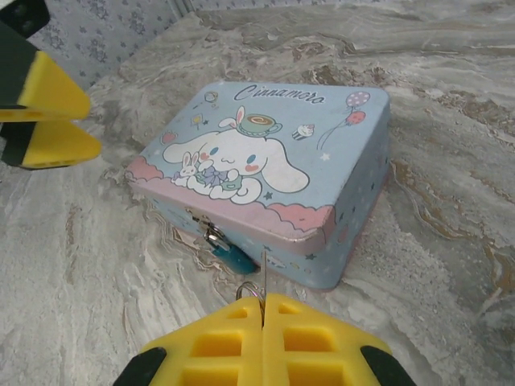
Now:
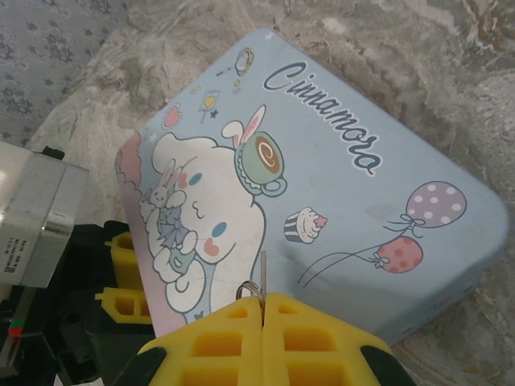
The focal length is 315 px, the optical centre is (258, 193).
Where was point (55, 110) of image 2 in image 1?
hidden
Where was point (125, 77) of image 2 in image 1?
[105, 114]
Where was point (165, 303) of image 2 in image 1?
moved
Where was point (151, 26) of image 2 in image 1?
[136, 79]
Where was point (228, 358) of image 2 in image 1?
on the gripper
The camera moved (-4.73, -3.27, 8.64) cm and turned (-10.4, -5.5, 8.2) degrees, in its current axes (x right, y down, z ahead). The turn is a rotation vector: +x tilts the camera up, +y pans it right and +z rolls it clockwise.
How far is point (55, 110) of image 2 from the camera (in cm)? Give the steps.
Same point in image 1: hidden, so can't triangulate
Depth ~ 50.5 cm
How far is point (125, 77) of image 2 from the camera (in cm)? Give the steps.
Same point in image 1: (105, 114)
Lens distortion: small
Without the rotation = (105, 114) rotated by (10.4, 5.5, -8.2) degrees = (120, 76)
Shift in x = 120 - 125 = -5 px, too small to triangulate
Depth ~ 43.2 cm
